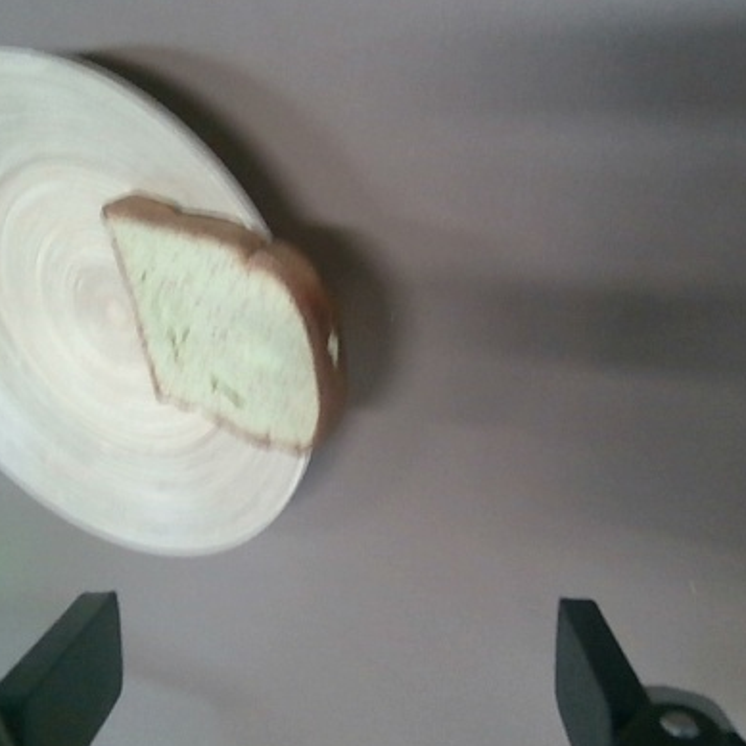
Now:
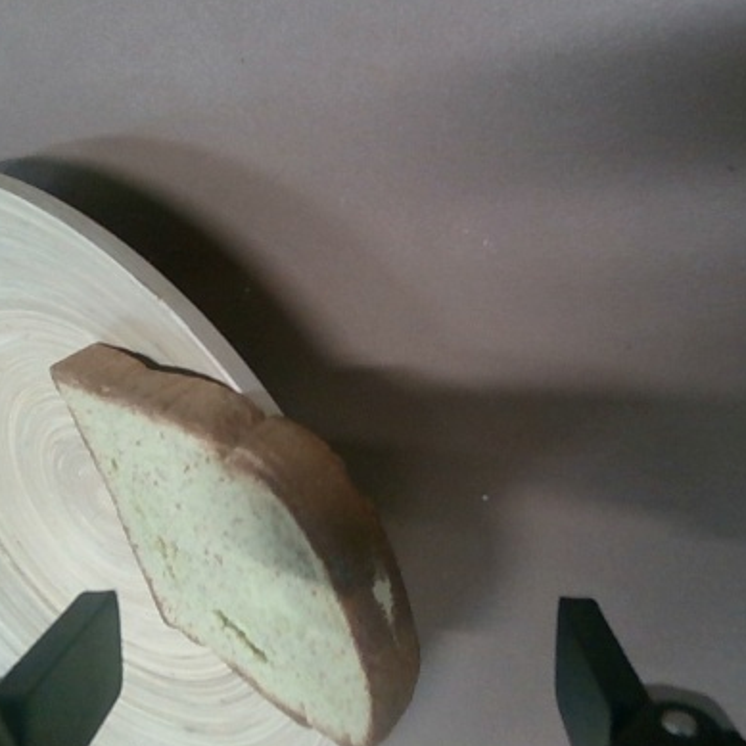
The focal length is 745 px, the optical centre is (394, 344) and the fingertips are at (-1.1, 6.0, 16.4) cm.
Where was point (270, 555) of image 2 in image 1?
[265, 325]
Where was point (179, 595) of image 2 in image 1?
[179, 373]
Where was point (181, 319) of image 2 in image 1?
[216, 177]
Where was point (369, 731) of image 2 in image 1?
[314, 435]
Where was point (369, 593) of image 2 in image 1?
[325, 347]
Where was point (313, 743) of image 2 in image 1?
[267, 464]
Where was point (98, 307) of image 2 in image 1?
[142, 166]
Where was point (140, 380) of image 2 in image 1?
[176, 217]
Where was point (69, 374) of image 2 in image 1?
[122, 209]
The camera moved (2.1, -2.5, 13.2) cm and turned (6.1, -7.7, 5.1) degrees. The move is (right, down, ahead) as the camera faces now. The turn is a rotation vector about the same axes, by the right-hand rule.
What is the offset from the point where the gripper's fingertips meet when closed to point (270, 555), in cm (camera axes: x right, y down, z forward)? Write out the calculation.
Same point in image 1: (265, 325)
Lens distortion: small
Corrected for the turn = (265, 325) rotated by (-6.1, 7.7, -5.1) degrees = (368, 411)
Shift in y = 411 − 555 = -144 px
Pixels from centre = 411 − 344 = 67 px
Depth = (focal length × move down − pixels from centre × move ahead) / shift = (745 × (-2.5) − 67 × 13.2) / (-144) = (-1862.5 − 884.4) / (-144) = -2746.9 / (-144) = 19.1 cm
Right of the camera = (x − centre x) × depth / focal length = (270 − 394) × 19.1 / 745 = -3.2 cm
Down from the camera = (y − centre y) × depth / focal length = (555 − 344) × 19.1 / 745 = 5.4 cm
Offset = (right, down, depth) − fingertips = (-3.2, 5.4, 19.1) − (-1.1, 6.0, 16.4) = (-2.1, -0.6, 2.7) cm
Is that point where the fingertips would close? no
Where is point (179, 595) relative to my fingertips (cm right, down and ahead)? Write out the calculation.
Same point in image 1: (179, 373)
Lens distortion: small
Corrected for the turn = (179, 373) rotated by (-6.1, 7.7, -5.1) degrees = (289, 465)
Shift in y = 465 − 595 = -130 px
Pixels from centre = 465 − 344 = 121 px
Depth = (focal length × move down − pixels from centre × move ahead) / shift = (745 × (-2.5) − 121 × 13.2) / (-130) = (-1862.5 − 1597.2) / (-130) = -3459.7 / (-130) = 26.6 cm
Right of the camera = (x − centre x) × depth / focal length = (179 − 394) × 26.6 / 745 = -7.7 cm
Down from the camera = (y − centre y) × depth / focal length = (595 − 344) × 26.6 / 745 = 9.0 cm
Offset = (right, down, depth) − fingertips = (-7.7, 9.0, 26.6) − (-1.1, 6.0, 16.4) = (-6.6, 3.0, 10.2) cm
Is that point where the fingertips would close? no
